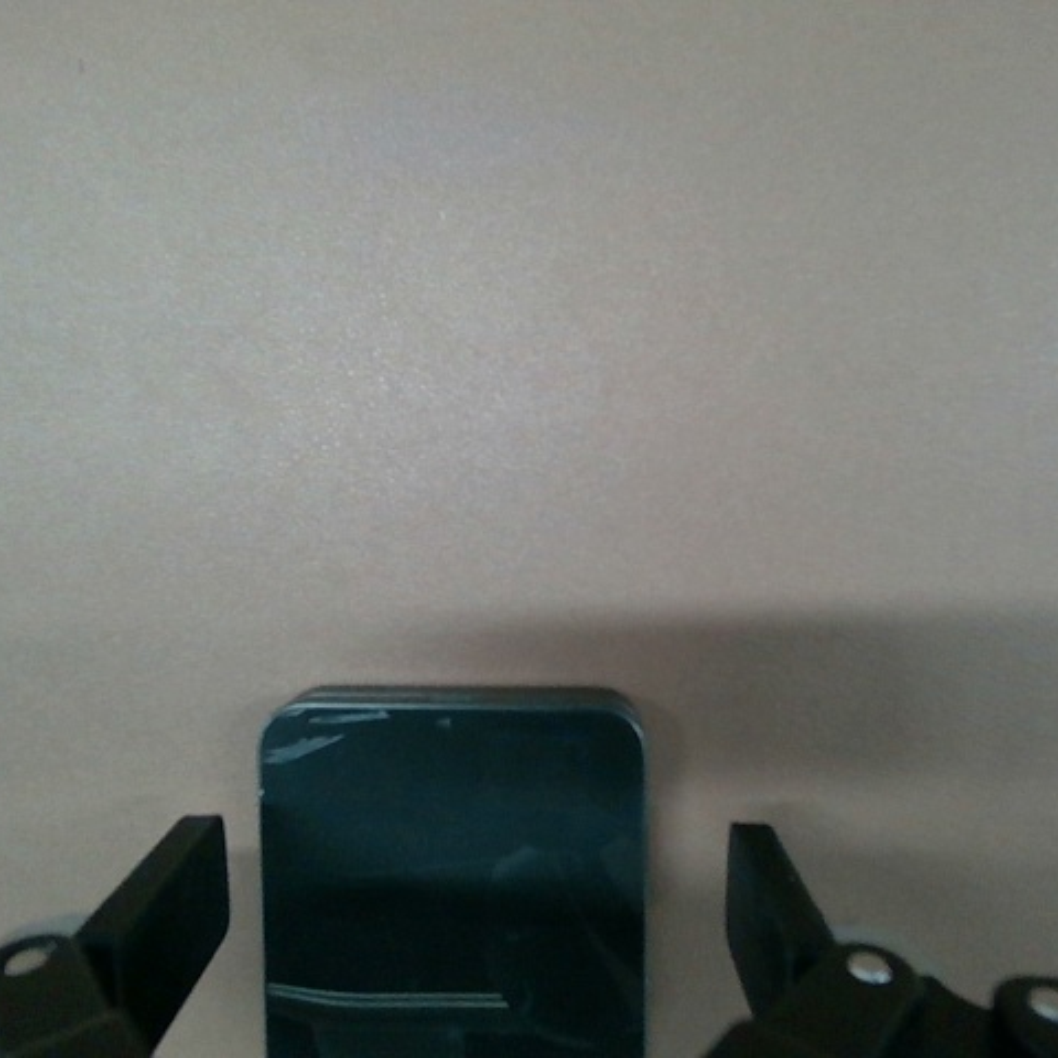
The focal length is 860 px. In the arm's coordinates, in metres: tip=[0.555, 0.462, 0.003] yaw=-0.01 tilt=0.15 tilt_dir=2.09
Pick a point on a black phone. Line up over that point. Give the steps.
Black phone: at (452, 884)
Where the gripper would land: (484, 842)
Error right in the picture ≈ -0.005 m
Error up in the picture ≈ -0.005 m
Picture right, in the arm's axes = (cos(yaw), sin(yaw)) = (cos(-0.01), sin(-0.01)) = (1.000, -0.010)
Picture up, in the arm's axes = (-sin(yaw), cos(yaw)) = (0.010, 1.000)
Move = error right * picture right + error up * picture up = -0.005 * (1.000, -0.010) + (-0.005) * (0.010, 1.000) = (-0.005, -0.005) m
Target = tip + move = (0.555, 0.462) + (-0.005, -0.005) = (0.550, 0.457) m
Length of the move = sqrt((-0.005)^2 + (-0.005)^2) = 0.007 m
Already lined up (within 0.02 m)? 0.007 < 0.02, so yes
